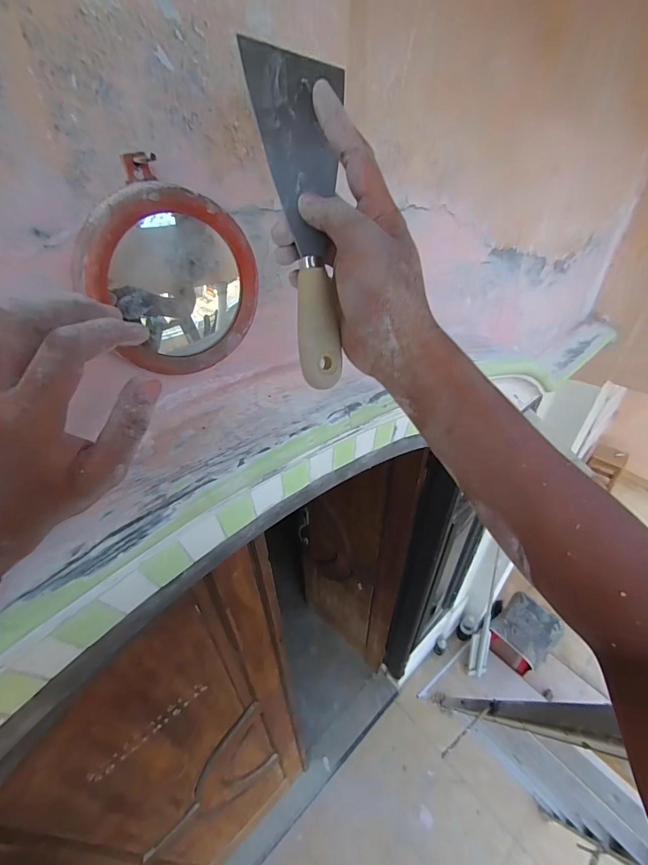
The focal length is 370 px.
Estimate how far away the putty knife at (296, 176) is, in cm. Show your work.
Edge pixels: (262, 42), (329, 389)
Real span parallel to the image plane ≈ 23.7 cm
Span in the image = √((329 - 262)² + (389 - 42)²) = 353 px
Depth = focal length · real span / span in the image = 370 · 23.7 / 353 = 24.8 cm
